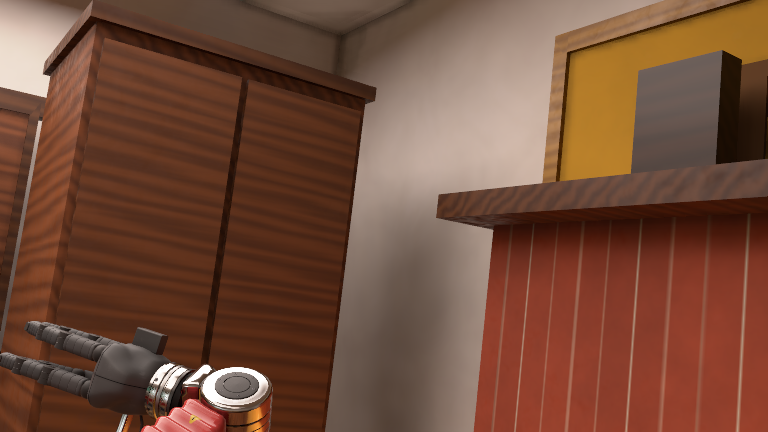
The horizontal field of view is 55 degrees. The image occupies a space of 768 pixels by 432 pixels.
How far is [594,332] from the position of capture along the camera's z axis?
153.0cm

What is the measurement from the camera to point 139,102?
1753 millimetres

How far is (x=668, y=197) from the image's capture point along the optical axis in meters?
1.284

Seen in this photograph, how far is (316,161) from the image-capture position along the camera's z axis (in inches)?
79.21

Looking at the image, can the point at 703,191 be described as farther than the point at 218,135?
No

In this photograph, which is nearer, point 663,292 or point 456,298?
point 663,292

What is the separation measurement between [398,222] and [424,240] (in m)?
0.191

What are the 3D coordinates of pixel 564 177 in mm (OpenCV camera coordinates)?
(494, -105, 2008)

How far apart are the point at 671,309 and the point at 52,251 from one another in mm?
1356

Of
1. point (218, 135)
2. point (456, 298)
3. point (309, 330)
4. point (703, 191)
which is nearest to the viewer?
point (703, 191)

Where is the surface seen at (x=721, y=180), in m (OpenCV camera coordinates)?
(0.554, -0.058, 1.206)

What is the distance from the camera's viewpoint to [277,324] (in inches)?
75.88

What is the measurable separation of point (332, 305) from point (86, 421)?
2.226 ft

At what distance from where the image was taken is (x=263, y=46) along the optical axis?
3.214 m

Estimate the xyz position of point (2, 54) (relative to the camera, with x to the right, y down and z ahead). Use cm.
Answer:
(-137.4, -58.2, 264.4)

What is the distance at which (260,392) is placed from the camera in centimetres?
71.8

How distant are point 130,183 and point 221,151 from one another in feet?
0.795

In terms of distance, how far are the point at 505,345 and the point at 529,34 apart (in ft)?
3.549

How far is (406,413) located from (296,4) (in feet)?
5.750

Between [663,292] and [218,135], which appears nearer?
[663,292]

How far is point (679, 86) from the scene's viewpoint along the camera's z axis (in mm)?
1541

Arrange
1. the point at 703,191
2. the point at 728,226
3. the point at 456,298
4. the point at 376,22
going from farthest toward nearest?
1. the point at 376,22
2. the point at 456,298
3. the point at 728,226
4. the point at 703,191

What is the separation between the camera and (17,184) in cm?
249.0
